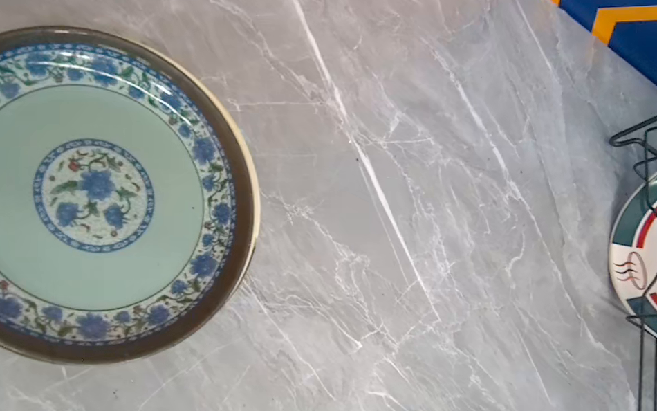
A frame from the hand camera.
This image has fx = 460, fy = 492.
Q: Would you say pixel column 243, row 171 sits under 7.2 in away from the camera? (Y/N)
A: N
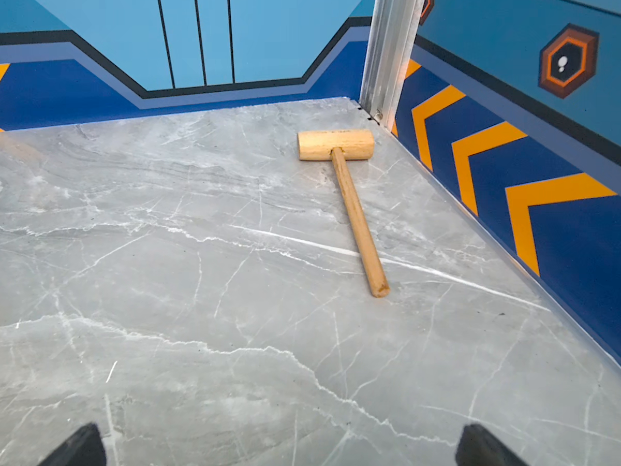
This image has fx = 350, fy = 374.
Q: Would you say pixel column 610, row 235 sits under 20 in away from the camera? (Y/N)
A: Y
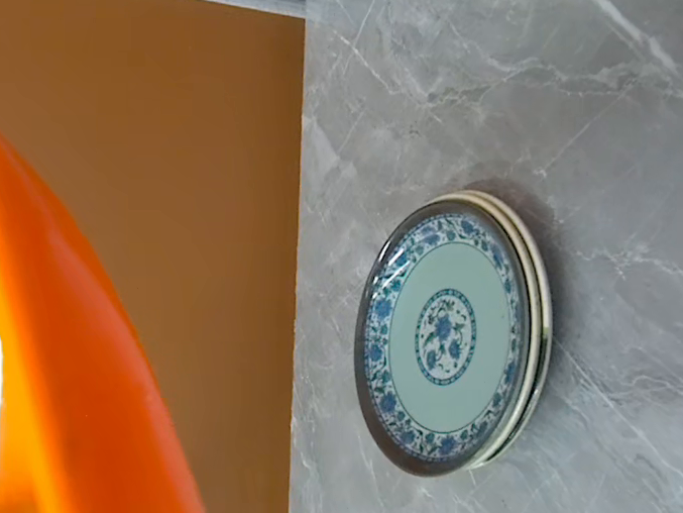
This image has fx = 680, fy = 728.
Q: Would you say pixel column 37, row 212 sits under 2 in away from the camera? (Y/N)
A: N
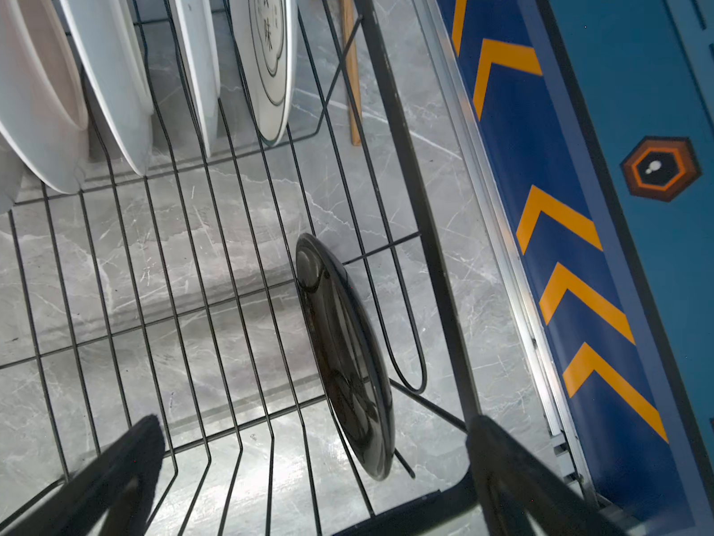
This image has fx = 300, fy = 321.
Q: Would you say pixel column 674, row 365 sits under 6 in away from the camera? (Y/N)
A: N
